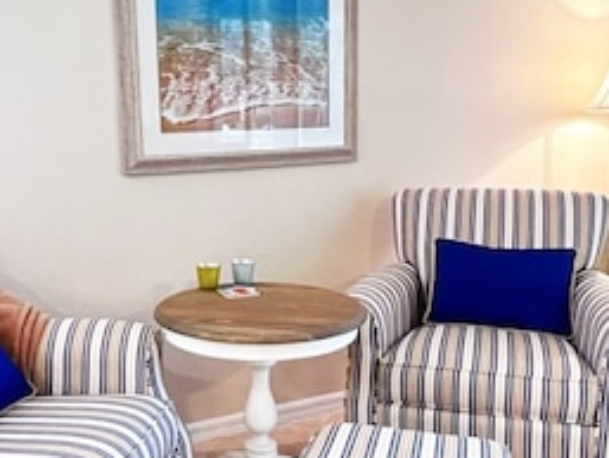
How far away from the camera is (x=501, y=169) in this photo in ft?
10.5

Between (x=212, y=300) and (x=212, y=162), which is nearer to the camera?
(x=212, y=300)

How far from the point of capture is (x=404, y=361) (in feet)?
7.20

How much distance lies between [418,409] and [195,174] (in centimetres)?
105

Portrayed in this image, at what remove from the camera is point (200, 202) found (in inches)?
102

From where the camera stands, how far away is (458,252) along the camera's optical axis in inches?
102

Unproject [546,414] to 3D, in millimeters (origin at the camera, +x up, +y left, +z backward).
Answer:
(-506, -652, -2097)

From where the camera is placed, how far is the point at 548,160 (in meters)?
3.32

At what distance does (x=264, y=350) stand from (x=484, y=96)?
5.70 feet

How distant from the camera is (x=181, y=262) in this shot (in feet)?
8.43

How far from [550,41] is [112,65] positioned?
1838 millimetres

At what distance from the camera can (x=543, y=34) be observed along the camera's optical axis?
126 inches

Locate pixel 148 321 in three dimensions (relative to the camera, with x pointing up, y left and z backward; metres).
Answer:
(-0.32, 0.54, -2.54)

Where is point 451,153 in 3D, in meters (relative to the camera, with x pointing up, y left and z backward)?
(0.29, -0.57, -3.07)

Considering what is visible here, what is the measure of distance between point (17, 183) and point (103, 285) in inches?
16.8

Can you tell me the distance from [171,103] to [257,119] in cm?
31

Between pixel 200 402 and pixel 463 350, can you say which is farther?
pixel 200 402

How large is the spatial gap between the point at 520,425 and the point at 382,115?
1276mm

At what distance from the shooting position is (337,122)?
279cm

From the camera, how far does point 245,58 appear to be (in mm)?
2566
